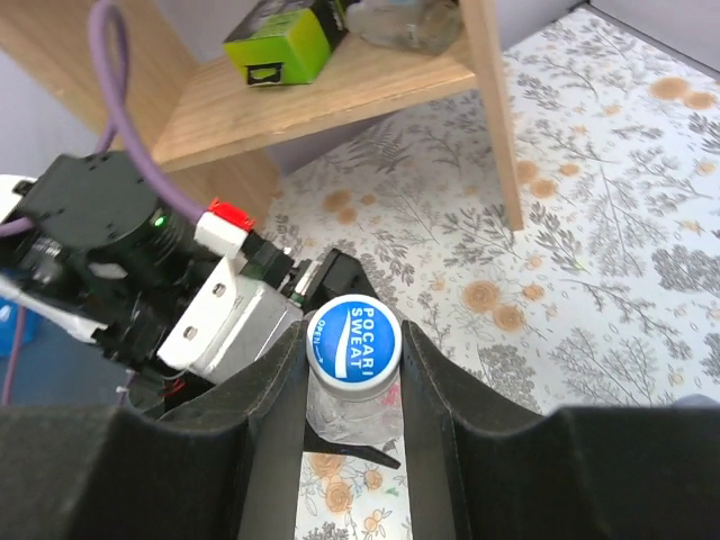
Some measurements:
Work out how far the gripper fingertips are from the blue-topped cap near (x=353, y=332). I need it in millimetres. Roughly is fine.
20 mm
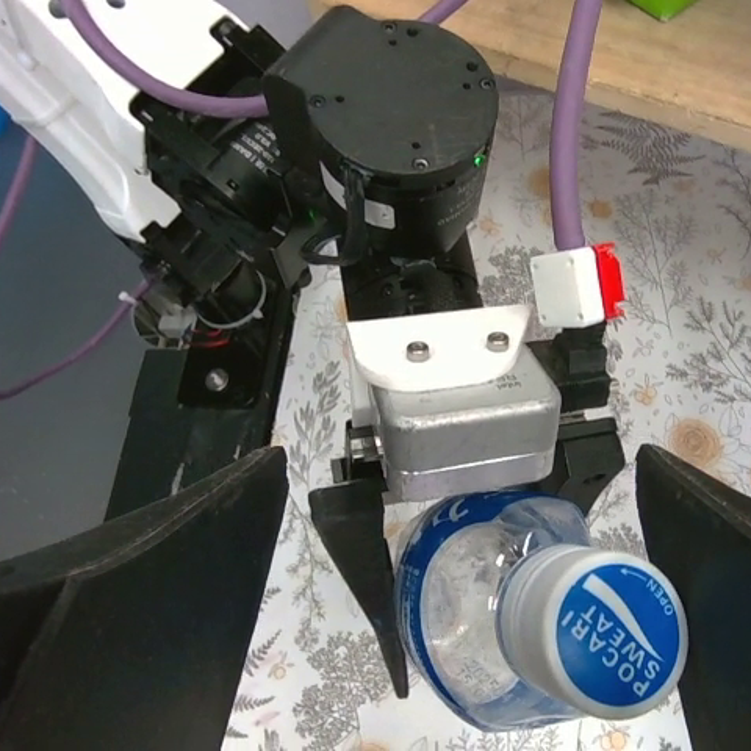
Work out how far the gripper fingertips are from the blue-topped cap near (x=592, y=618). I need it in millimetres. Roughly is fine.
57 mm
